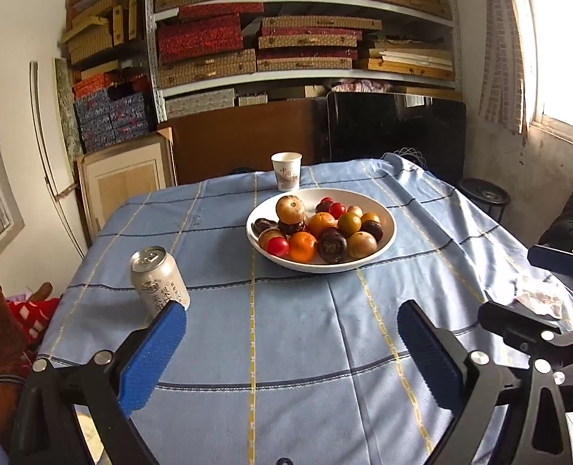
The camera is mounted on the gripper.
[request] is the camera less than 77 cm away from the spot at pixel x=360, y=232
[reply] yes
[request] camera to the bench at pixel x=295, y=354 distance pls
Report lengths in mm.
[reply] About 272 mm.
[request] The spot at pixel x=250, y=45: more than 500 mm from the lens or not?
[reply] yes
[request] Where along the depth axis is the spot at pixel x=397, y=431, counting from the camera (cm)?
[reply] I'd say 17.5 cm.
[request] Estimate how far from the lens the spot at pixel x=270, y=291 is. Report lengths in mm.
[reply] Looks like 359 mm.
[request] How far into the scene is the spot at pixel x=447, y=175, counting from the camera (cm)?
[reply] It's 146.1 cm away.
